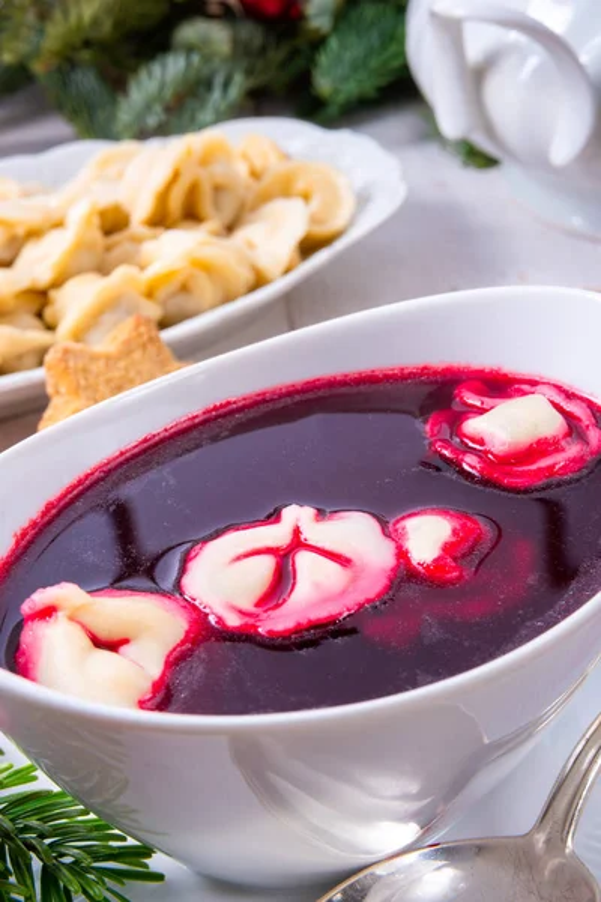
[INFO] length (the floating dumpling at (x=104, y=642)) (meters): 0.033
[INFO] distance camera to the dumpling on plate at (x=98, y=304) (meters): 0.518
